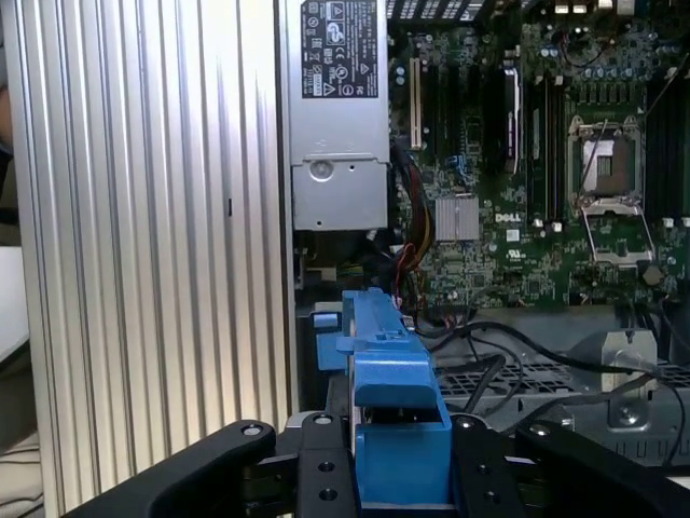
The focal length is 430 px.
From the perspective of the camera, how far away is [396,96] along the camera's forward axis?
1.391 ft

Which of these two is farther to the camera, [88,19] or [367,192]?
[88,19]

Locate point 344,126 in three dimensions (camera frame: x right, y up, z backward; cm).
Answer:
(0.0, 9.2, -28.4)

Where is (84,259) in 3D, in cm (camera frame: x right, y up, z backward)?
(-28.1, 0.6, -45.9)

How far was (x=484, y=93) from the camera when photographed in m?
0.42

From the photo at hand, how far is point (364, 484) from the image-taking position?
0.10m

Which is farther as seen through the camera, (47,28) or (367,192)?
(47,28)

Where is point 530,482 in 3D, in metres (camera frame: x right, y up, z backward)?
(0.047, -0.054, -0.105)

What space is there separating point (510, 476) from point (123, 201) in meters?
0.47

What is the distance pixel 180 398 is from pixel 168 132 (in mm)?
290

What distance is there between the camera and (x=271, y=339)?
1.544 ft

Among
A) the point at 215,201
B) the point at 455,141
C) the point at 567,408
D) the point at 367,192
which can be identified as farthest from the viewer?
the point at 215,201

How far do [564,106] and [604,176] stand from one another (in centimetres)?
8.3

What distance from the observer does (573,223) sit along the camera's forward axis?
0.44 meters

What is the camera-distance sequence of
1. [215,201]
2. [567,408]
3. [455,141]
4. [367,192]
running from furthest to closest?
1. [215,201]
2. [455,141]
3. [567,408]
4. [367,192]

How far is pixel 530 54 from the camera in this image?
425mm

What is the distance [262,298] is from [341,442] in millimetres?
374

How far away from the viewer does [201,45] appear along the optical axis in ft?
1.46

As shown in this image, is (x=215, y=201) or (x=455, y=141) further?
(x=215, y=201)

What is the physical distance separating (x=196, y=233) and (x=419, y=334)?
10.23 inches

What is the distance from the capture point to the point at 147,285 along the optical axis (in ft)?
1.51

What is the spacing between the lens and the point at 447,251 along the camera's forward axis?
43.8cm

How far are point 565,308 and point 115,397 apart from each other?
0.50m
